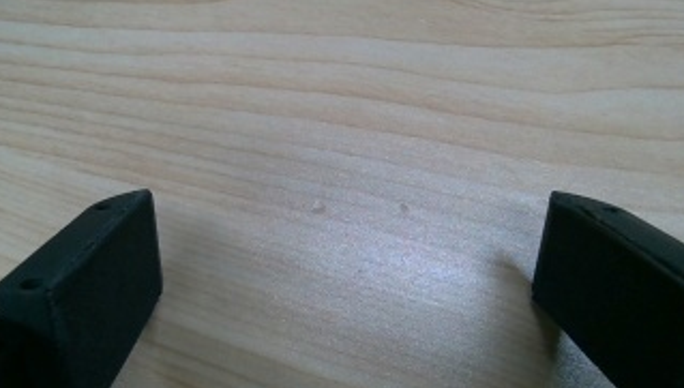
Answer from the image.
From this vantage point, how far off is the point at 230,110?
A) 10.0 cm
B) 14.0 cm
B
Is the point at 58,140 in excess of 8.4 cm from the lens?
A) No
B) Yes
B
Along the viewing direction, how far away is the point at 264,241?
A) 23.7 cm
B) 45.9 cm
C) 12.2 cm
C
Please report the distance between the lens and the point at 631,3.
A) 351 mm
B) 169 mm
B
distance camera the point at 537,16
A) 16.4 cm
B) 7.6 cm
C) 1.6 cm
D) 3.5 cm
A
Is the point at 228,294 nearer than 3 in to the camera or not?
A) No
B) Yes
A
